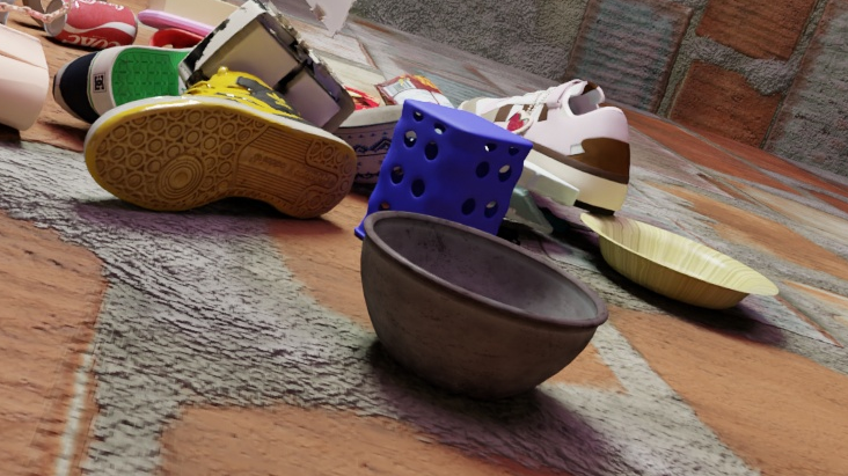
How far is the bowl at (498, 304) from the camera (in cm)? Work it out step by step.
Edges: (361, 225), (595, 332)
True size across the line of sight: about 14.7 cm
Size in the image = sqrt((595 - 361)^2 + (332 - 225)^2) = 257 px
Focal length: about 1060 px
Distance = focal length * true size / size in the image = 1060 * 14.7 / 257 = 60.6 cm
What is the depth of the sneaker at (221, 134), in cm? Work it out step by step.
Edges: (83, 145), (357, 160)
True size across the line of sight: about 20.2 cm
Size in the image = sqrt((357 - 83)^2 + (160 - 145)^2) = 274 px
Distance = focal length * true size / size in the image = 1060 * 20.2 / 274 = 78.1 cm
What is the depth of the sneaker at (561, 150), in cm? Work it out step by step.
Edges: (474, 98), (613, 213)
True size across the line of sight: about 19.6 cm
Size in the image = sqrt((613 - 474)^2 + (213 - 98)^2) = 180 px
Distance = focal length * true size / size in the image = 1060 * 19.6 / 180 = 115.4 cm
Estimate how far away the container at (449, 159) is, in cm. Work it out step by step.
Edges: (385, 154), (511, 198)
True size across the line of sight: about 10.2 cm
Size in the image = sqrt((511 - 385)^2 + (198 - 154)^2) = 133 px
Distance = focal length * true size / size in the image = 1060 * 10.2 / 133 = 81.3 cm
